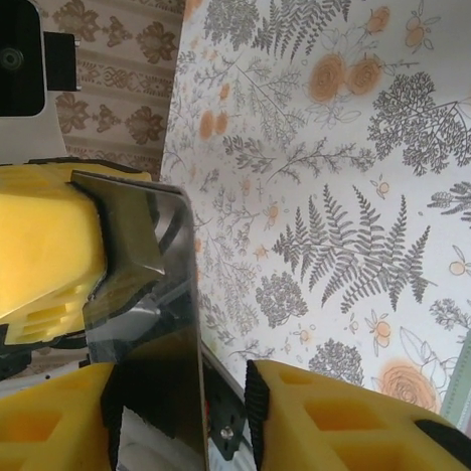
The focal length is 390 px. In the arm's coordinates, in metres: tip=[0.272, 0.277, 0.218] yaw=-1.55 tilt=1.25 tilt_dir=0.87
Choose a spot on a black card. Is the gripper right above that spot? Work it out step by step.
Black card: at (148, 291)
Spot straight below the gripper: right of the picture
Error right in the picture ≈ 0.019 m, after correcting for the viewing angle (in raw pixels, the point is left of the landing spot)
Error up in the picture ≈ 0.019 m
Picture right, in the arm's axes = (cos(yaw), sin(yaw)) = (cos(-1.55), sin(-1.55)) = (0.021, -1.000)
Picture up, in the arm's axes = (-sin(yaw), cos(yaw)) = (1.000, 0.021)
Move = error right × picture right + error up × picture up = 0.019 × (0.021, -1.000) + 0.019 × (1.000, 0.021) = (0.019, -0.019) m
New position = tip + move = (0.272, 0.277) + (0.019, -0.019) = (0.291, 0.258) m
Length of the move = √(0.019² + (-0.019)²) = 0.027 m
Lined up (within 0.02 m)? 0.027 ≥ 0.02, so no
